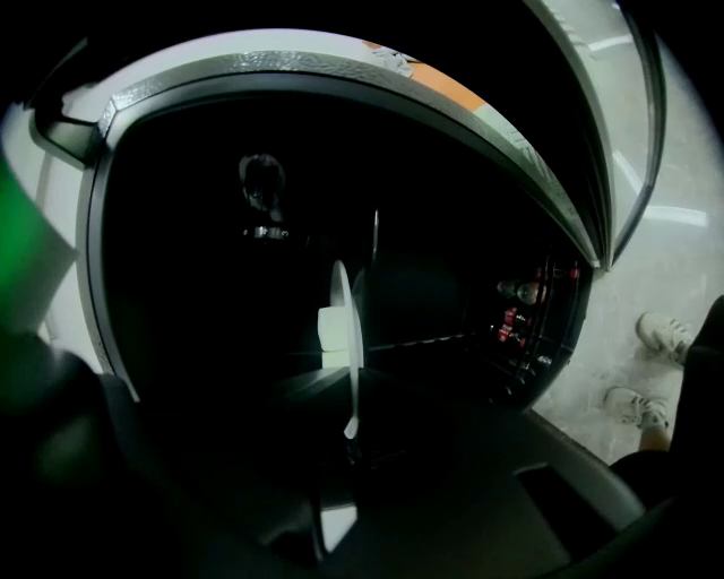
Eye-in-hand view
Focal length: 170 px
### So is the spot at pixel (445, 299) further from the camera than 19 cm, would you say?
yes

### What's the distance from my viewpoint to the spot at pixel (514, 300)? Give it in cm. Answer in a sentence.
The spot at pixel (514, 300) has a depth from the camera of 41.0 cm.

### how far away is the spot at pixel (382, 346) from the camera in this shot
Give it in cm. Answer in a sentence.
The depth of the spot at pixel (382, 346) is 43.5 cm.

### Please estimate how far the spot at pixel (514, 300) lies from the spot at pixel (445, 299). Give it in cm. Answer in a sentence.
distance from the spot at pixel (514, 300) to the spot at pixel (445, 299) is roughly 22.9 cm

